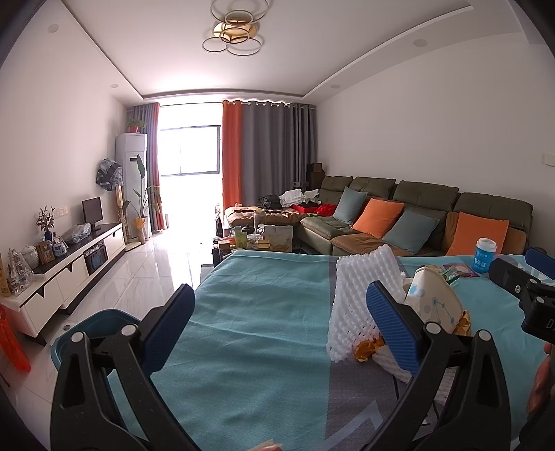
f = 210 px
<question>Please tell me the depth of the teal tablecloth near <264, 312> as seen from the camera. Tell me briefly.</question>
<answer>About 0.29 meters from the camera.</answer>
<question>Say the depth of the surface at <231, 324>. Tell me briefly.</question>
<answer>Roughly 0.26 meters from the viewpoint.</answer>
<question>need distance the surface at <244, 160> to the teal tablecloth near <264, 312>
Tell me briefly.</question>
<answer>My estimate is 3.72 meters.</answer>
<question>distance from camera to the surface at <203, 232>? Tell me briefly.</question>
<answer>I'd estimate 3.43 meters.</answer>
